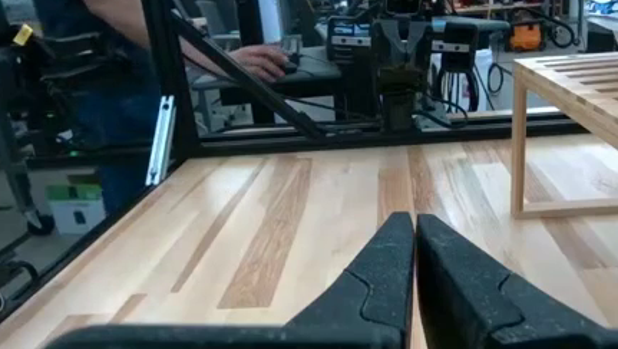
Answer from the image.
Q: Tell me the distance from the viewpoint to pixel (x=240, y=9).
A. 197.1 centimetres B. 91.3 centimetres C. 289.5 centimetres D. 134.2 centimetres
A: A
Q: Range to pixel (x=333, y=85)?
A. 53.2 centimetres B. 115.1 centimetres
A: B
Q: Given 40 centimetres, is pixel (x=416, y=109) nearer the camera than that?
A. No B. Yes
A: A
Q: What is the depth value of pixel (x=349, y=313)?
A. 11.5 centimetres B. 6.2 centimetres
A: B
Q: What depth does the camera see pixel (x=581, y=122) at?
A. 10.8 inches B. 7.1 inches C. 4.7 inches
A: A
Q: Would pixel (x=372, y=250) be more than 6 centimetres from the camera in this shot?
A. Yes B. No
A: A
